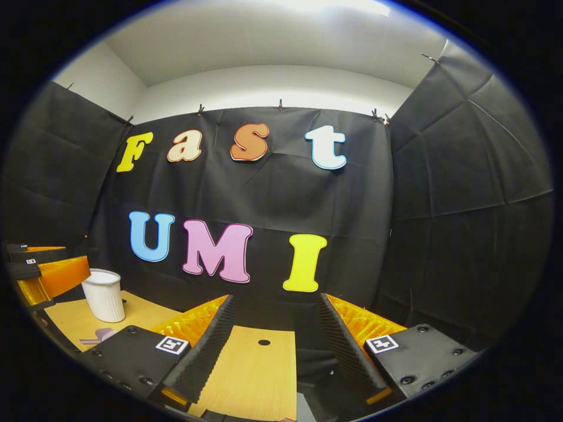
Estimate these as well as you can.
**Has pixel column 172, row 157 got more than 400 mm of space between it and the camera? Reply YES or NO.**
YES

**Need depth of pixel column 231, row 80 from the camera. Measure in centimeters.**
116.9

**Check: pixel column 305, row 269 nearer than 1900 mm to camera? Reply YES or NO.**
YES

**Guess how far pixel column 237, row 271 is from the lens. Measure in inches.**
31.3

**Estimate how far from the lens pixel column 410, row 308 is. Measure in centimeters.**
47.4

